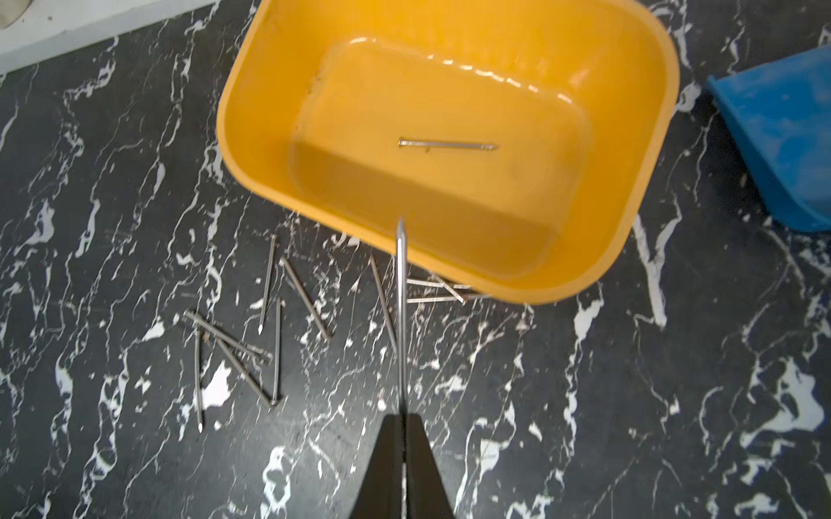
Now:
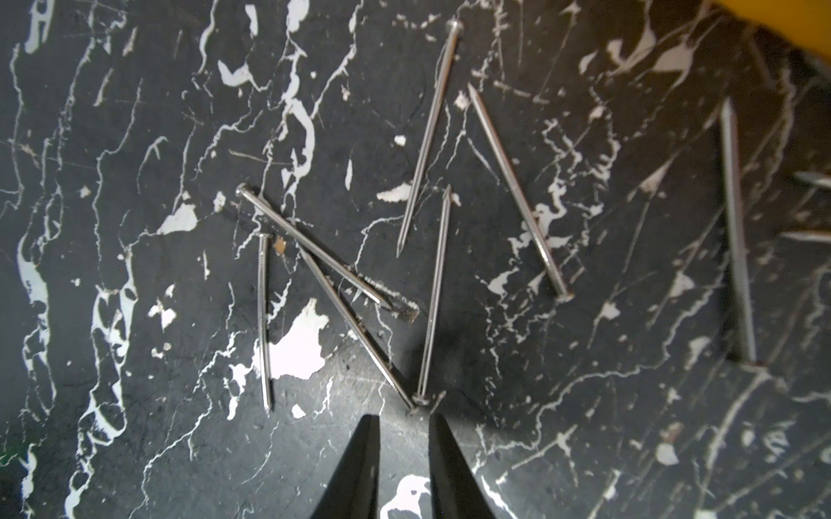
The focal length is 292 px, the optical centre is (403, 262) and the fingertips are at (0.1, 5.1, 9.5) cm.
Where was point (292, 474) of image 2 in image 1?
[215, 465]
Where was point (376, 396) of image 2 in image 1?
[255, 406]
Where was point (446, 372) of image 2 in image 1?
[287, 386]
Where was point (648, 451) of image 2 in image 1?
[374, 405]
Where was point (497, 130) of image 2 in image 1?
[295, 273]
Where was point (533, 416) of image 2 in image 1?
[327, 399]
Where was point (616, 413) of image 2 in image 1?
[359, 390]
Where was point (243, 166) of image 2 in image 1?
[188, 300]
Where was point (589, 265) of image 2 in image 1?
[338, 324]
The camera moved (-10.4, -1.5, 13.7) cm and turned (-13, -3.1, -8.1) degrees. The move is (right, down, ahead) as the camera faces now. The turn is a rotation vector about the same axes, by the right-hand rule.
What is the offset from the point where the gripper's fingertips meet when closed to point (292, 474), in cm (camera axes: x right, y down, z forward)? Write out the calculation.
Same point in image 1: (215, 465)
Lens distortion: small
Corrected for the turn = (215, 465) rotated by (13, 3.1, 8.1) degrees = (236, 352)
Shift in y = 352 − 474 = -122 px
Pixels from centre = 352 − 262 = 90 px
Depth = (focal length × move down − pixels from centre × move ahead) ÷ shift = (292 × (-1.5) − 90 × 13.7) ÷ (-122) = (-438 − 1233) ÷ (-122) = -1671 ÷ (-122) = 13.7 cm
Right of the camera ≈ -5.2 cm
Down from the camera ≈ 9.3 cm
Offset = (right, down, depth) − fingertips = (-5.2, 9.3, 13.7) − (0.1, 5.1, 9.5) = (-5.3, 4.2, 4.2) cm
Between the fingers? no
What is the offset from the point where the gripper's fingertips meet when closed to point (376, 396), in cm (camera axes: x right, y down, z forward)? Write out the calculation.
Same point in image 1: (255, 406)
Lens distortion: small
Corrected for the turn = (255, 406) rotated by (13, 3.1, 8.1) degrees = (271, 310)
Shift in x = 271 − 376 = -105 px
Pixels from centre = 271 − 403 = -132 px
Depth = (focal length × move right − pixels from centre × move ahead) ÷ shift = (292 × (-10.4) − (-132) × 13.7) ÷ (-105) = (-3036.8 − (-1808.4)) ÷ (-105) = -1228.4 ÷ (-105) = 11.7 cm
Right of the camera ≈ -1.1 cm
Down from the camera ≈ 5.0 cm
Offset = (right, down, depth) − fingertips = (-1.1, 5.0, 11.7) − (0.1, 5.1, 9.5) = (-1.2, -0.1, 2.2) cm
Between the fingers? no
